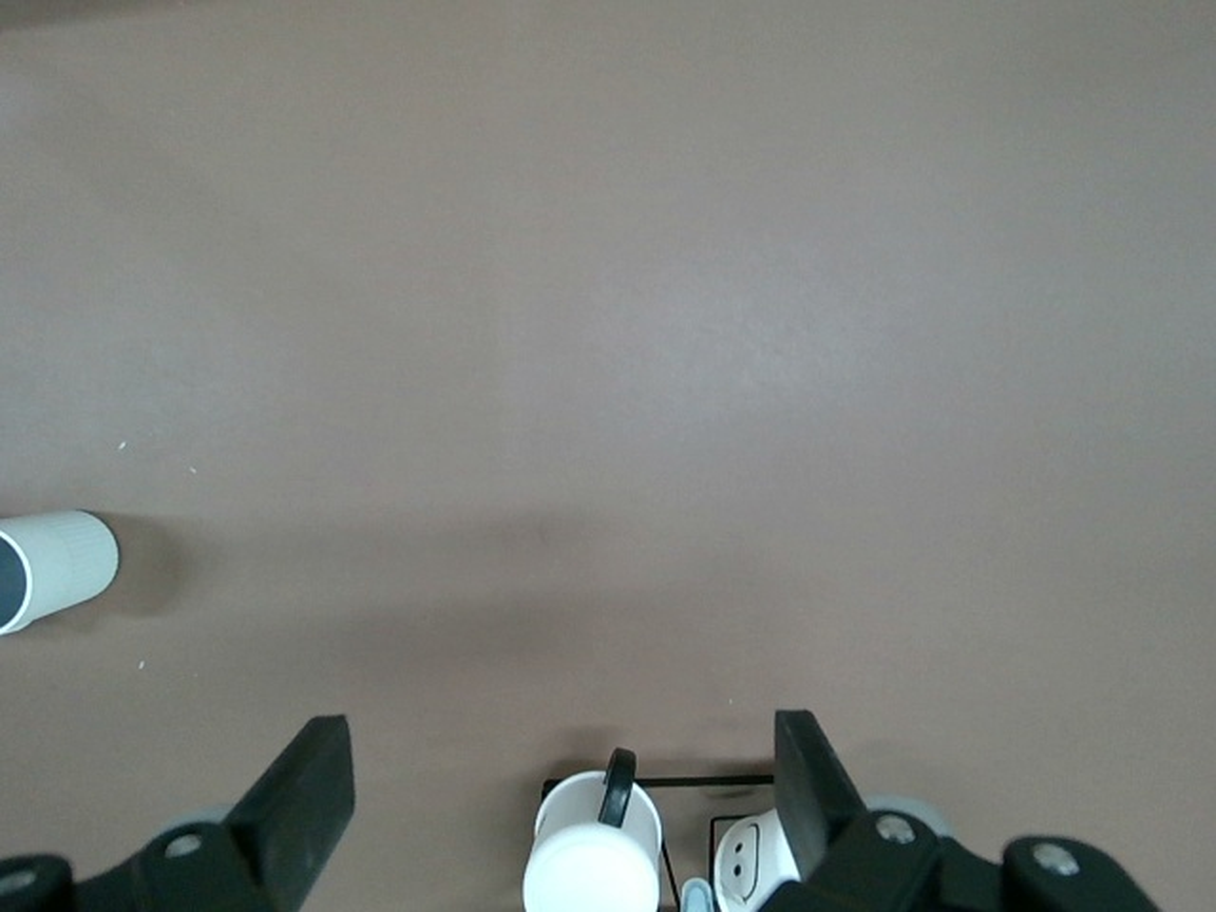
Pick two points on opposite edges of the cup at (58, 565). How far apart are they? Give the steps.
Actual span ~ 7.6 cm
Edges: (58, 513), (58, 610)
Apparent span = 610 - 513 = 97 px
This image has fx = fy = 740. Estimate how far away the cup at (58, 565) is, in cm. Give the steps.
Depth = focal length * actual span / apparent span = 740 * 7.6 / 97 = 58.0 cm
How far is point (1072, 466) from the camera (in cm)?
59.0
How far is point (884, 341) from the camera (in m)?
0.59
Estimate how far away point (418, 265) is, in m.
0.59
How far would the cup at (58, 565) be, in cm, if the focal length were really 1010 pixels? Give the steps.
Depth = focal length * actual span / apparent span = 1010 * 7.6 / 97 = 79.1 cm
